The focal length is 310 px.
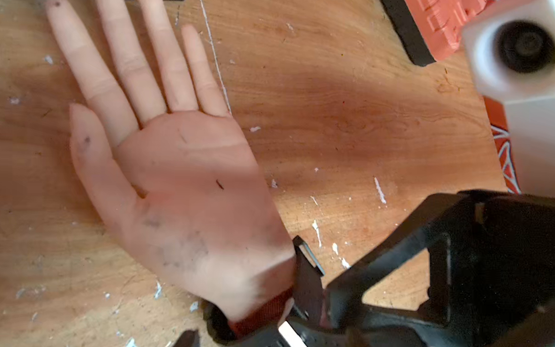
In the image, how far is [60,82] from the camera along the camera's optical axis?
0.168m

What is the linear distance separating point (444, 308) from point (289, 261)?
75 mm

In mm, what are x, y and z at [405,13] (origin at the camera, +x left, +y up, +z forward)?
(-163, 193, 401)

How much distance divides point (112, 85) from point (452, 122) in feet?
1.567

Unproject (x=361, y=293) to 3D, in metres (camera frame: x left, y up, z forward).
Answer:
(-0.036, -0.049, 0.137)

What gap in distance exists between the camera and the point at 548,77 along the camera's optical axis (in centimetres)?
10.0

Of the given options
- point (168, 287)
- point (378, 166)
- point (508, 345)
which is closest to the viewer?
point (508, 345)

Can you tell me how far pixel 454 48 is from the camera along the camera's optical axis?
1.307 ft

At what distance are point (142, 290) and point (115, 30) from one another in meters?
0.136

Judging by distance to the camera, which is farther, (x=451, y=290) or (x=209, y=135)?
(x=209, y=135)

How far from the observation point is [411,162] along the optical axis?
0.382 meters

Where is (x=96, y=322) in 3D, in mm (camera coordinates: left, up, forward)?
(93, -72, 158)

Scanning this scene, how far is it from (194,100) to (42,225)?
0.099 meters

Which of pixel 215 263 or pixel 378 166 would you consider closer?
pixel 215 263

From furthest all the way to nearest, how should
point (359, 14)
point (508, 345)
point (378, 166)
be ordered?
1. point (359, 14)
2. point (378, 166)
3. point (508, 345)

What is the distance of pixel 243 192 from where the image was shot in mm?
172

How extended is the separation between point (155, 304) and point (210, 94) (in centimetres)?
11.9

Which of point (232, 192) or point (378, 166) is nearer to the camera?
point (232, 192)

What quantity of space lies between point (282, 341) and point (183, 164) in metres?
0.095

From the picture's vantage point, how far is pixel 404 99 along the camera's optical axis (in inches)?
15.92

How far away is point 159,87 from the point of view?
7.54 inches

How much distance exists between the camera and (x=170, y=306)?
0.182m

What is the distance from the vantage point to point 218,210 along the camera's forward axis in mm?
160
